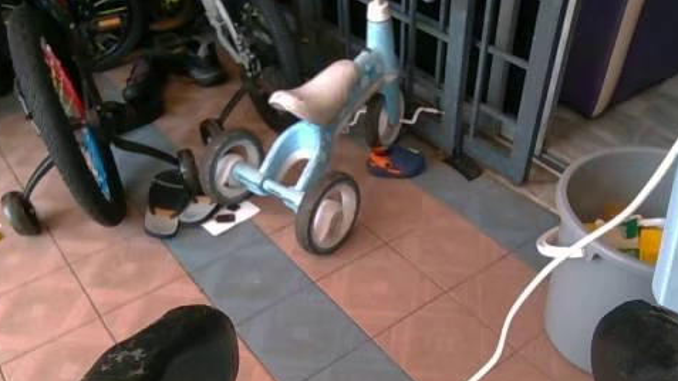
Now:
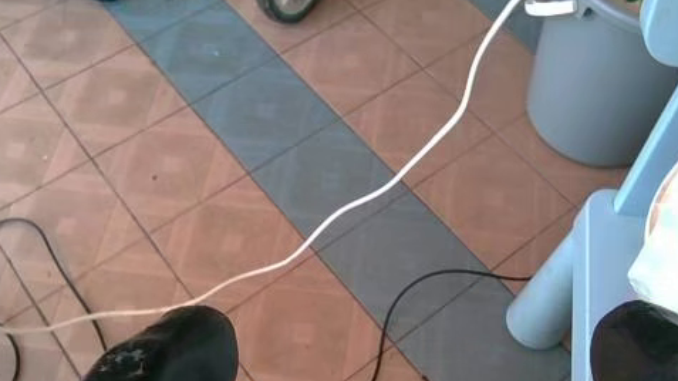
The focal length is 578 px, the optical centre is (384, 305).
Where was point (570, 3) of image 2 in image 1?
[580, 250]
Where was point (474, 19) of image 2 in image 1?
[488, 248]
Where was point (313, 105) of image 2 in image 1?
[346, 328]
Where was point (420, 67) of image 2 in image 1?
[443, 291]
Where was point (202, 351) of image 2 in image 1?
on the gripper
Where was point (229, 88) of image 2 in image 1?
[269, 313]
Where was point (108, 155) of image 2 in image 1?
hidden
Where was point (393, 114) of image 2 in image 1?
[420, 335]
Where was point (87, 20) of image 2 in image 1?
[146, 254]
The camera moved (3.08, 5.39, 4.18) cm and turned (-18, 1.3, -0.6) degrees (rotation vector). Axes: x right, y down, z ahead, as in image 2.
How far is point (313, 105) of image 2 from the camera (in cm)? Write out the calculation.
Same point in image 1: (346, 328)
Lens distortion: small
With the camera's turn undone = (346, 328) rotated by (18, -1.3, 0.6) degrees = (332, 142)
Shift in y = 142 − 105 = 37 px
Pixels from centre = 142 − 305 = -163 px
Depth = (focal length × move down − pixels from centre × move ahead) ÷ shift = (578 × 5.39 − (-163) × 4.18) ÷ 37 = (3115.42 − (-681.34)) ÷ 37 = 3796.76 ÷ 37 = 102.6 cm
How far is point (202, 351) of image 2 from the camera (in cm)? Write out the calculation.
Same point in image 1: it moves with the camera, so can't triangulate
Estimated depth ≈ 8.3 cm
